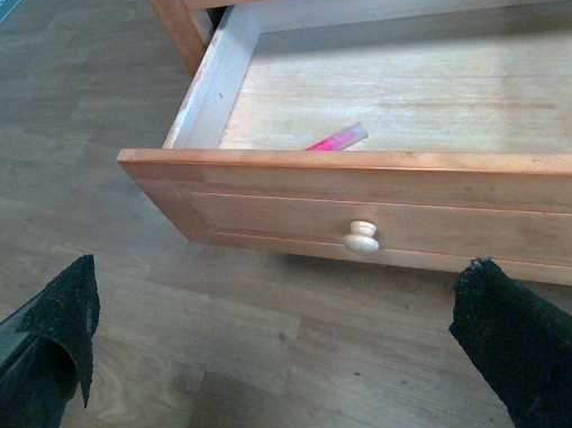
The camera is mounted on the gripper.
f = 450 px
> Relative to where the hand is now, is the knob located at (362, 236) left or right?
right
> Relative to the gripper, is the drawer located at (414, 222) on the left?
no
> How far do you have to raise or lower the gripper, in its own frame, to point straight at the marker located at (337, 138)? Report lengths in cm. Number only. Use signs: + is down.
11.5
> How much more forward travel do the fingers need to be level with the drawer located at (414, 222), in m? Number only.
0.173
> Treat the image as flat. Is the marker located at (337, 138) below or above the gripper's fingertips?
above
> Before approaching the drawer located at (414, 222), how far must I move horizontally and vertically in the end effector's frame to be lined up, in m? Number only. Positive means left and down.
[-0.115, 0.116]
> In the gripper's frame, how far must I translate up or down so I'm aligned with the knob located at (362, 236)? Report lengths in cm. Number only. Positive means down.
13.0
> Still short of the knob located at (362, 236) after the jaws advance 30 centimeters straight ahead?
no
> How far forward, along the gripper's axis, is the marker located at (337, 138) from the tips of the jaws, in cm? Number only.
30.3
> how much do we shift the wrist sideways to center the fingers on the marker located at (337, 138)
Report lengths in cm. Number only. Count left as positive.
-8.7
